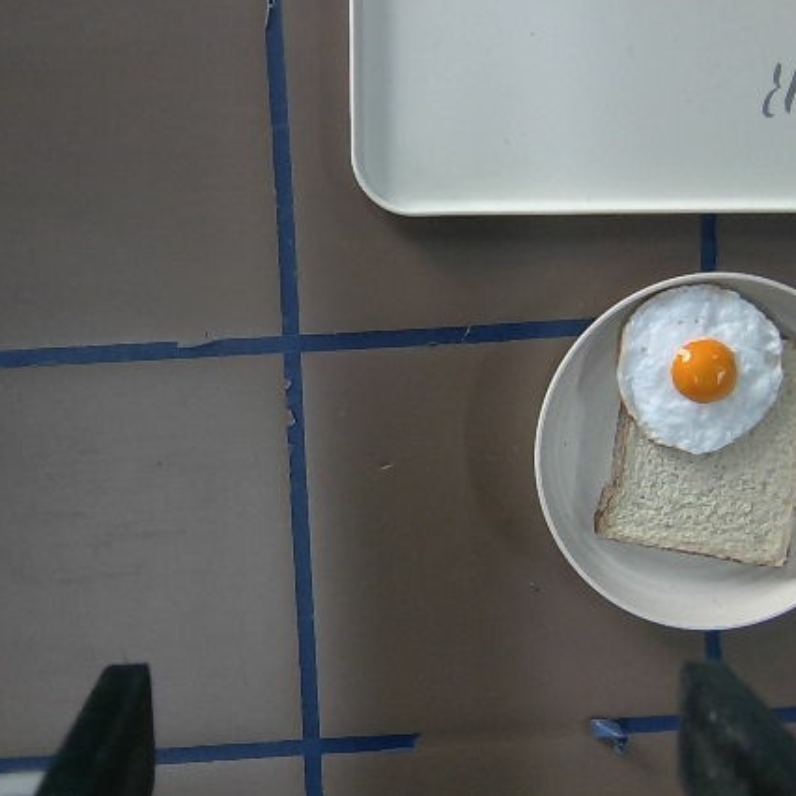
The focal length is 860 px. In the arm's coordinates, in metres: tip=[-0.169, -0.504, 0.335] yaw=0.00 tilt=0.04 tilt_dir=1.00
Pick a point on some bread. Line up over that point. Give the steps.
Bread: pixel (724, 503)
Going straight down, the gripper lands at: (351, 430)
Offset right in the image ≈ 0.210 m
Offset up in the image ≈ -0.041 m
Image right, in the arm's axes = (cos(yaw), sin(yaw)) = (cos(0.00), sin(0.00)) = (1.000, 0.000)
Image up, in the arm's axes = (-sin(yaw), cos(yaw)) = (0.000, 1.000)
Move = offset right · image right + offset up · image up = 0.210 · (1.000, 0.000) + (-0.041) · (0.000, 1.000) = (0.210, -0.041) m
Goal = tip + move = (-0.169, -0.504) + (0.210, -0.041) = (0.041, -0.545) m
Distance to move = √(0.210² + (-0.041)²) = 0.214 m
Lined up to begin with (within 0.02 m)? 0.214 ≥ 0.02, so no
